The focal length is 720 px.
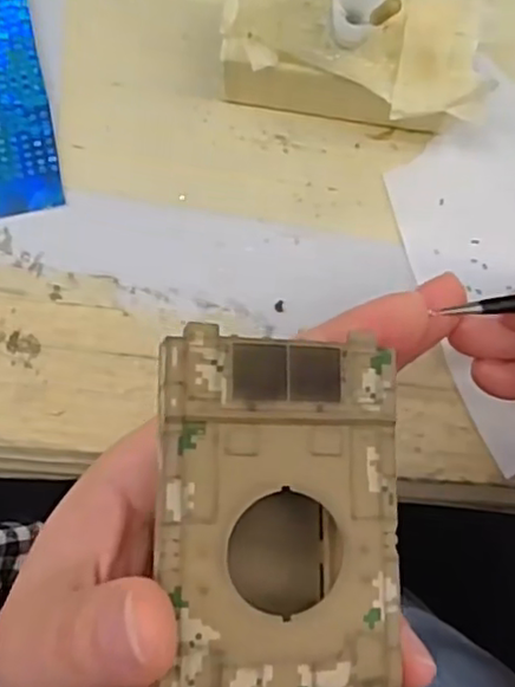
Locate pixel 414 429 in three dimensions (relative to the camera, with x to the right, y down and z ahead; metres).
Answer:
(0.055, 0.030, 0.248)

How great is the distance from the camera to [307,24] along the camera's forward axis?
224 mm

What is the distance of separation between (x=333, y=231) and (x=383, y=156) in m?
0.032

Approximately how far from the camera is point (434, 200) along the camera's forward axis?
25.3 cm

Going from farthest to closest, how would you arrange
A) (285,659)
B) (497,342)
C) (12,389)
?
(12,389)
(497,342)
(285,659)

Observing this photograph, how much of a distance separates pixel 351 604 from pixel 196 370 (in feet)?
0.191

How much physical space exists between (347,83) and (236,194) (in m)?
0.054

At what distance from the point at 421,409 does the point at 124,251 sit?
11.6cm

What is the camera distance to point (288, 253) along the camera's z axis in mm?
253

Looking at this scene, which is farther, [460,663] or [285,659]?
[460,663]

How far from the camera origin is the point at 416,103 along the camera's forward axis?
0.221 m

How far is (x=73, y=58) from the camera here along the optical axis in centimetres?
25.4

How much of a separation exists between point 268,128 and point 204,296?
0.062 m

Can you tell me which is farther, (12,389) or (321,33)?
(12,389)

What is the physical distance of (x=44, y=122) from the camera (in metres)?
0.254

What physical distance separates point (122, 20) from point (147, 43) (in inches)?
0.43

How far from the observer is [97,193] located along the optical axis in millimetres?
252

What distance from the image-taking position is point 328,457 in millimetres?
153

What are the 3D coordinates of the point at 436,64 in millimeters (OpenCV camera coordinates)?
(56, -86, 223)

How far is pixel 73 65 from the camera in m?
0.254

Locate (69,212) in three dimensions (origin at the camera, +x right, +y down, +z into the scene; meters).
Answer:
(-0.063, -0.044, 0.252)

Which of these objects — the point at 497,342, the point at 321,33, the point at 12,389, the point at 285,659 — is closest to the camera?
the point at 285,659

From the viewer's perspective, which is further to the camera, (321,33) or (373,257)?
(373,257)
